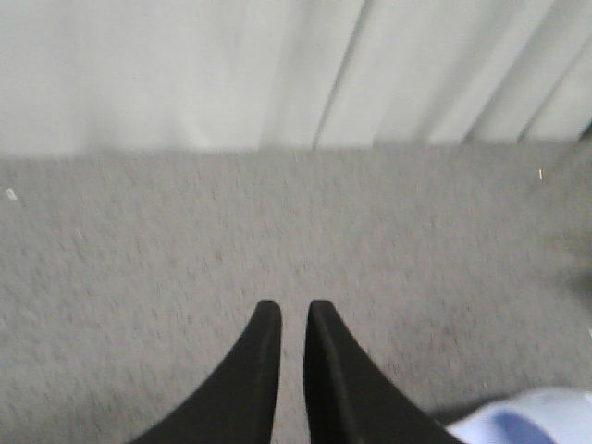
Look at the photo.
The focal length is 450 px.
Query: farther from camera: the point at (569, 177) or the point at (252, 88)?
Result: point at (569, 177)
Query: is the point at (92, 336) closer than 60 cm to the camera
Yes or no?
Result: Yes.
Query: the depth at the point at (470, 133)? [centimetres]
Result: 68.6
